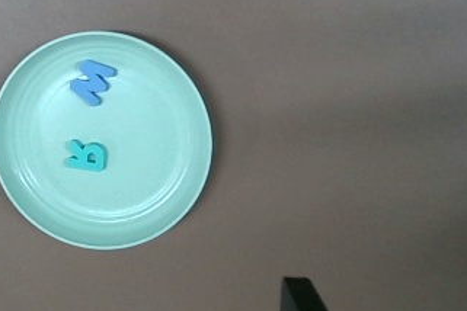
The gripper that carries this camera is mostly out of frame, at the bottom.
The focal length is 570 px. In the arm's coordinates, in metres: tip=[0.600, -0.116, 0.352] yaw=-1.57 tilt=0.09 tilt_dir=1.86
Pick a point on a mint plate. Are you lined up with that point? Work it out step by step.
Mint plate: pixel (162, 172)
Spot straight below the gripper: (172, 117)
Gap right in the image ≈ -0.011 m
Gap up in the image ≈ -0.052 m
Image right, in the arm's axes = (cos(yaw), sin(yaw)) = (cos(-1.57), sin(-1.57)) = (0.001, -1.000)
Image up, in the arm's axes = (-sin(yaw), cos(yaw)) = (1.000, 0.001)
Move = gap right × image right + gap up × image up = -0.011 × (0.001, -1.000) + (-0.052) × (1.000, 0.001) = (-0.052, 0.011) m
Target = tip + move = (0.600, -0.116) + (-0.052, 0.011) = (0.548, -0.105) m
Length of the move = √((-0.052)² + 0.011²) = 0.053 m
Lined up (within 0.02 m)? 0.053 ≥ 0.02, so no
